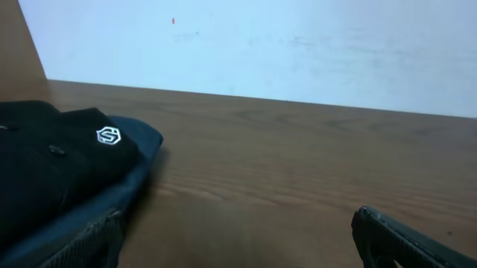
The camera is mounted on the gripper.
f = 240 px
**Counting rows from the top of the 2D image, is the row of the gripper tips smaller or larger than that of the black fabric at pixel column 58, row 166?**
larger

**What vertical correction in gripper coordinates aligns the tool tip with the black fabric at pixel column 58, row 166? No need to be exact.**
31 mm down

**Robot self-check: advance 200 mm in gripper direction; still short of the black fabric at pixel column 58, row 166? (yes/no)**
no

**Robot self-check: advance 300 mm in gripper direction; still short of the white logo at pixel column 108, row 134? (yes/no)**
no

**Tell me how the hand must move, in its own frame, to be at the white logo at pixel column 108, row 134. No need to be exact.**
130 mm left; 33 mm down; 144 mm forward

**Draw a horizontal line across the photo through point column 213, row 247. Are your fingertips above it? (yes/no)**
yes

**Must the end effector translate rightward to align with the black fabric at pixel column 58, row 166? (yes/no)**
no

